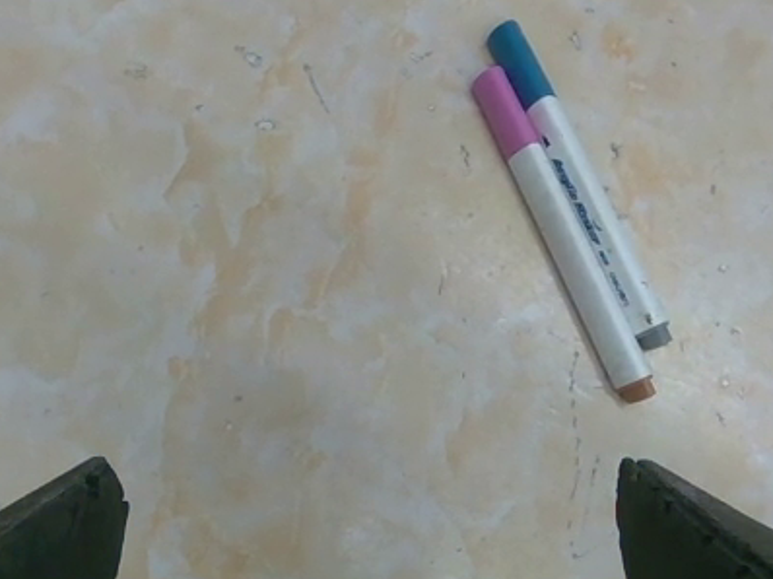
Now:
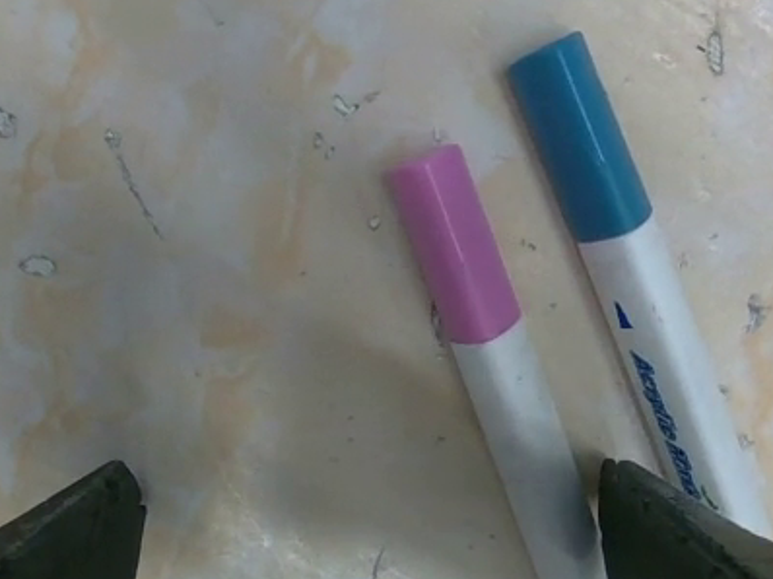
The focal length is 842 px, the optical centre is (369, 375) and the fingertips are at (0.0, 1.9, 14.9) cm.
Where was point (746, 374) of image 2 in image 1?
[616, 181]
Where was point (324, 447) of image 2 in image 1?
[410, 218]
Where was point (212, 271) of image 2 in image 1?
[353, 128]
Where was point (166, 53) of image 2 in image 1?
[334, 33]
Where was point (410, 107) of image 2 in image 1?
[446, 59]
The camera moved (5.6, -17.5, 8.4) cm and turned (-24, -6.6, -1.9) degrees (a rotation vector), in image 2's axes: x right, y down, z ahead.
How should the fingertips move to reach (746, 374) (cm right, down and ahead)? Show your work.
Match in image 1: (616, 181)
Lens distortion: small
Without the rotation = (616, 181) rotated by (24, 6.6, 1.9) degrees = (812, -268)
Disparity in y = -268 - 374 = -642 px
Pixels from centre = -268 - 375 = -643 px
Depth = (focal length · move down - pixels from centre · move ahead) / disparity = (842 · (-17.5) - (-643) · 8.4) / (-642) = (-14735 - (-5401.2)) / (-642) = -9333.8 / (-642) = 14.5 cm
Right of the camera = (x - centre x) · depth / focal length = (746 - 369) · 14.5 / 842 = 6.5 cm
Down from the camera = (y - centre y) · depth / focal length = (374 - 375) · 14.5 / 842 = 0.0 cm
From the fingertips = (right, down, depth) - fingertips = (6.5, 0.0, 14.5) - (0.0, 1.9, 14.9) = (6.5, -1.9, -0.4) cm
Between the fingers? no
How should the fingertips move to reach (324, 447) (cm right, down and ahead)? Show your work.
Match in image 1: (410, 218)
Lens distortion: small
Without the rotation = (410, 218) rotated by (24, 6.6, 1.9) degrees = (541, -207)
Disparity in y = -207 - 447 = -654 px
Pixels from centre = -207 - 375 = -582 px
Depth = (focal length · move down - pixels from centre · move ahead) / disparity = (842 · (-17.5) - (-582) · 8.4) / (-654) = (-14735 - (-4888.8)) / (-654) = -9846.2 / (-654) = 15.1 cm
Right of the camera = (x - centre x) · depth / focal length = (324 - 369) · 15.1 / 842 = -0.8 cm
Down from the camera = (y - centre y) · depth / focal length = (447 - 375) · 15.1 / 842 = 1.3 cm
From the fingertips = (right, down, depth) - fingertips = (-0.8, 1.3, 15.1) - (0.0, 1.9, 14.9) = (-0.8, -0.6, 0.2) cm
Between the fingers? maybe
